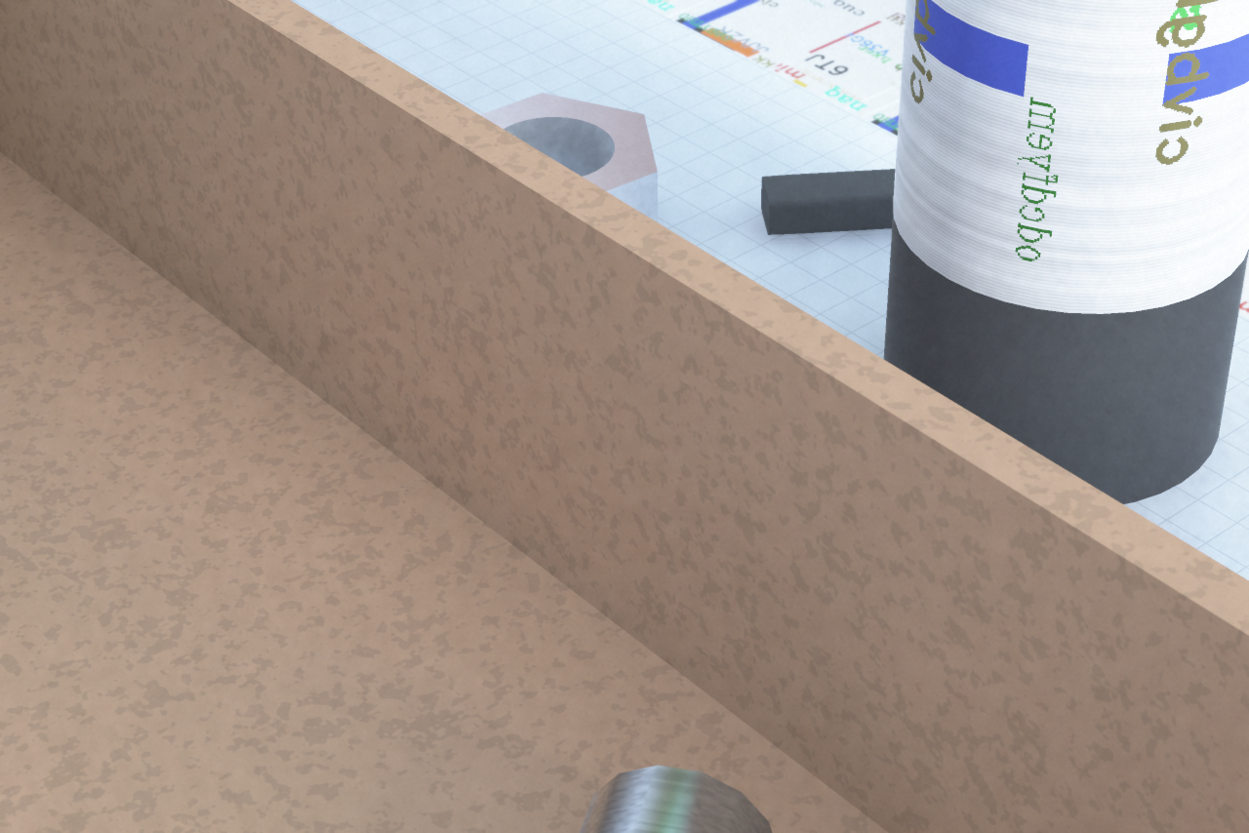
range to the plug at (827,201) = 49.7 cm
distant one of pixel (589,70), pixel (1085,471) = Pixel (589,70)
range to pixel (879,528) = 33.8 cm
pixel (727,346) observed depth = 34.9 cm
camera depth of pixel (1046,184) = 39.5 cm
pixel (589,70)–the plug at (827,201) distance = 8.3 cm
